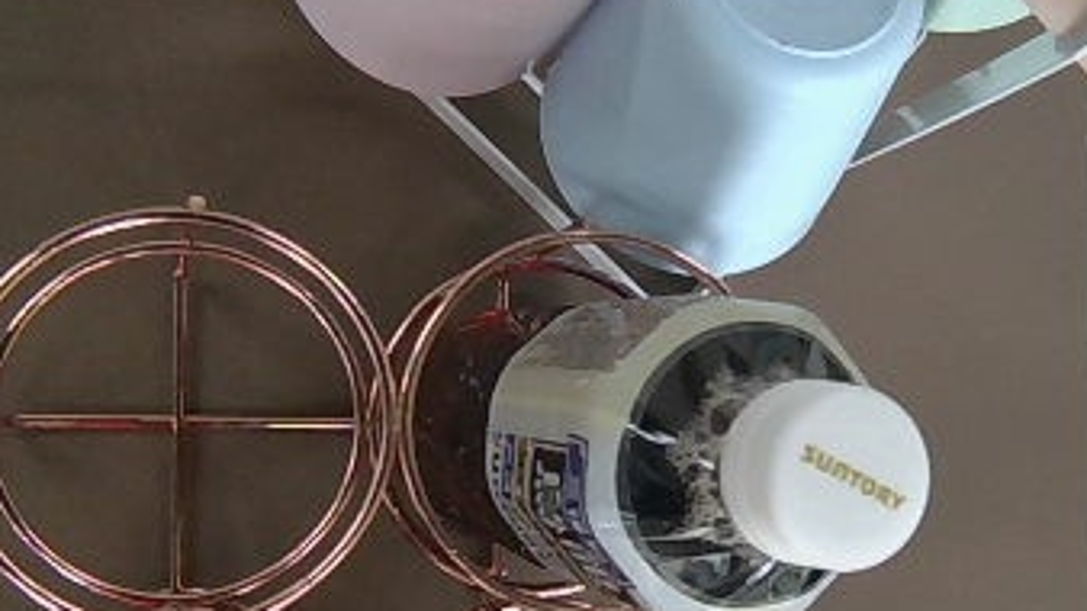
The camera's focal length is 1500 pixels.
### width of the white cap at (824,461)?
3.3 cm.

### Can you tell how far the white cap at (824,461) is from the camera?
23.6 cm.

